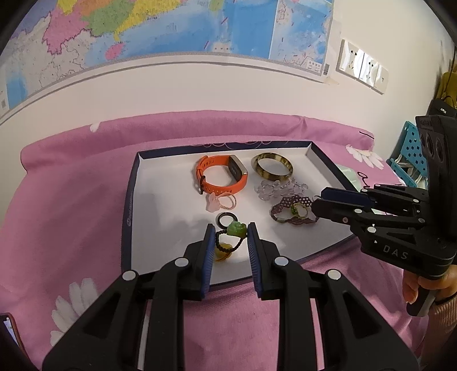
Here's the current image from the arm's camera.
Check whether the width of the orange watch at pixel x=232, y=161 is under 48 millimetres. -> Nope
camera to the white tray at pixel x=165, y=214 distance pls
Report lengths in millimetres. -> About 185 millimetres
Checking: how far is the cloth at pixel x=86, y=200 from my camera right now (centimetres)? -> About 17.7 centimetres
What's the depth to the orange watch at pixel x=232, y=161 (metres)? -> About 0.235 metres
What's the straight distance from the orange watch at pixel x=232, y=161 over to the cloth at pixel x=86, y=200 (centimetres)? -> About 21.1 centimetres
